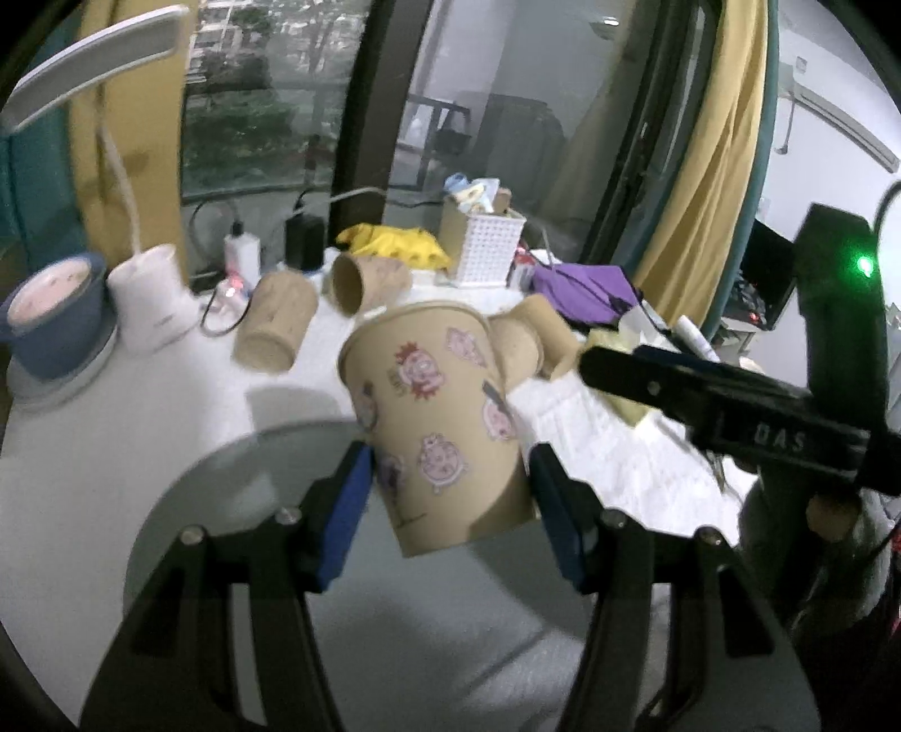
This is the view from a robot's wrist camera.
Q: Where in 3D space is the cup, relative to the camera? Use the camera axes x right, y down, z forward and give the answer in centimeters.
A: (-0.5, 2.0, 10.5)
